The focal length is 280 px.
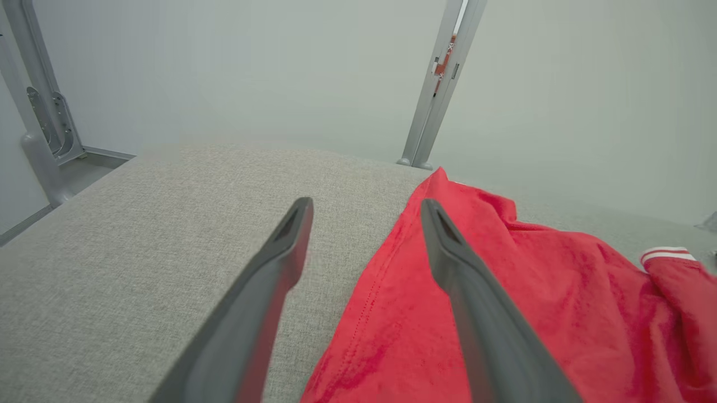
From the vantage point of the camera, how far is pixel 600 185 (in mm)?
748

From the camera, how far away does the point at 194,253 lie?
0.738 feet

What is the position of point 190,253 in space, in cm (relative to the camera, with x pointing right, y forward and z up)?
(-14.0, 22.4, -5.2)

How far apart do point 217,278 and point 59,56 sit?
92.2 centimetres

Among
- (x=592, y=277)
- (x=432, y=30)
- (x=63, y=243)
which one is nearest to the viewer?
(x=63, y=243)

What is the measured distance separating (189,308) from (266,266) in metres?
0.161

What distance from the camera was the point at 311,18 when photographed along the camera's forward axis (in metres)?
0.589

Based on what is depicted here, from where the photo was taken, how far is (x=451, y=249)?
80 mm

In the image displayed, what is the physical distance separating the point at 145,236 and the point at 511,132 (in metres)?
0.758

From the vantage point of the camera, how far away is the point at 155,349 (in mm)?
165

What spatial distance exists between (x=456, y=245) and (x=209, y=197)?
0.902 ft

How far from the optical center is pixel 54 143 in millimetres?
739

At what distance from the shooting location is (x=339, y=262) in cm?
24.0

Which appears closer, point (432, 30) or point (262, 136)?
point (432, 30)

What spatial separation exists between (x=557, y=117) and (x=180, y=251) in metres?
0.806

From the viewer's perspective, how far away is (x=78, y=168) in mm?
800

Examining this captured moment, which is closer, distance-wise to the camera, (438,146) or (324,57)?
(324,57)

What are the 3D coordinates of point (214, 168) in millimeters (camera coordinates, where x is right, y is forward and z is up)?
(-177, 333, 29)

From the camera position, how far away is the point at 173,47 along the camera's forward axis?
64.1 centimetres

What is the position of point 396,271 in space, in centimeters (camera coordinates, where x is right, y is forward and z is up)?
(3.2, 22.9, -6.7)

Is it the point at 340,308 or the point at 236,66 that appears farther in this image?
the point at 236,66

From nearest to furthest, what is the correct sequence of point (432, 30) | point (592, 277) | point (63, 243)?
1. point (63, 243)
2. point (592, 277)
3. point (432, 30)

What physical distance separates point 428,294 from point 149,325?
20.3 cm
